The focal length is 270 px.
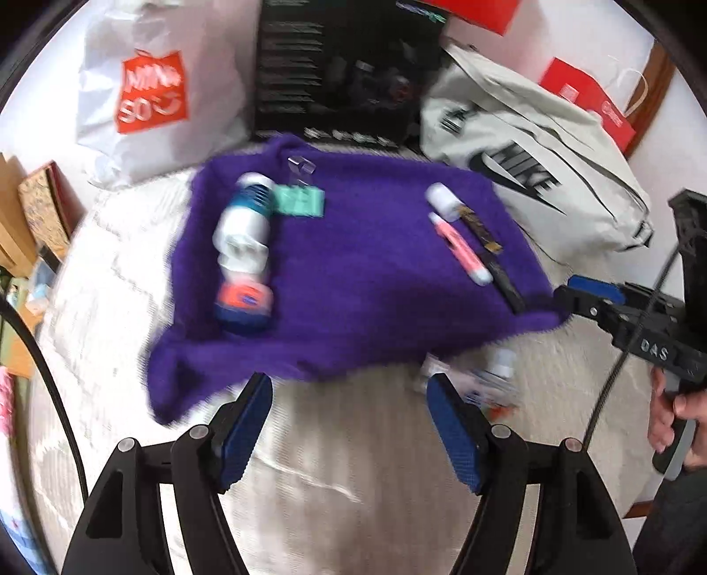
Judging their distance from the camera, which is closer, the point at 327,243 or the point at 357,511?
the point at 357,511

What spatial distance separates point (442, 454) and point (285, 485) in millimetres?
112

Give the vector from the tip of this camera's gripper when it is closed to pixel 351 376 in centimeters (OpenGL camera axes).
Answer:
(0.1, -1.4, -5.6)

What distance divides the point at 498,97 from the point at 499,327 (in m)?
0.290

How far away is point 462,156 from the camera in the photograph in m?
0.303

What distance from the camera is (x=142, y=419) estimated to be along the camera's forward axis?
0.456 ft

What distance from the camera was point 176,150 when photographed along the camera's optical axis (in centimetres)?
22.0

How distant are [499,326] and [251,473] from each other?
20.5 cm

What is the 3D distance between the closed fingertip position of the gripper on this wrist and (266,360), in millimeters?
51

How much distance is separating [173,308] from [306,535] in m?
0.168

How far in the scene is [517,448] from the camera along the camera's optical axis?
0.062 m

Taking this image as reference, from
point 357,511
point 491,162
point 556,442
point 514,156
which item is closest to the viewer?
point 357,511

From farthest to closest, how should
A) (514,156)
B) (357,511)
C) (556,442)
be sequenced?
(514,156) > (556,442) > (357,511)

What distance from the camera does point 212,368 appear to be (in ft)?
0.473

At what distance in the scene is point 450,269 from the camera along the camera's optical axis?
9.72 inches

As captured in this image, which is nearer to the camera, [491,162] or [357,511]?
[357,511]

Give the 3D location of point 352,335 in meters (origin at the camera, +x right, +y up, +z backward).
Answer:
(0.002, -0.021, -0.196)

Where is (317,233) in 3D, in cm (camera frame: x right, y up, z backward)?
(-2.9, 6.6, -23.6)

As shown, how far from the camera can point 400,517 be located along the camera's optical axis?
141 millimetres

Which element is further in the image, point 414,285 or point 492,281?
point 492,281

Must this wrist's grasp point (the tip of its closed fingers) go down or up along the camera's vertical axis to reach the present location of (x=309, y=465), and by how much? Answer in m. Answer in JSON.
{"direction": "down", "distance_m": 0.067}

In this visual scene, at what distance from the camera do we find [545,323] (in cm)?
21.0

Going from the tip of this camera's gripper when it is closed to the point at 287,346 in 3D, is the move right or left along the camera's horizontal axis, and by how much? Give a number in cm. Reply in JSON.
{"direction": "left", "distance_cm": 3.5}

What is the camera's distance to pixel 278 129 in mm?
290

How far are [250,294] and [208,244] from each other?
0.063 m

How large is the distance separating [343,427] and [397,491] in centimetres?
6.0

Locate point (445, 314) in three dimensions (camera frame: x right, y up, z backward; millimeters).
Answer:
(81, -6, -221)
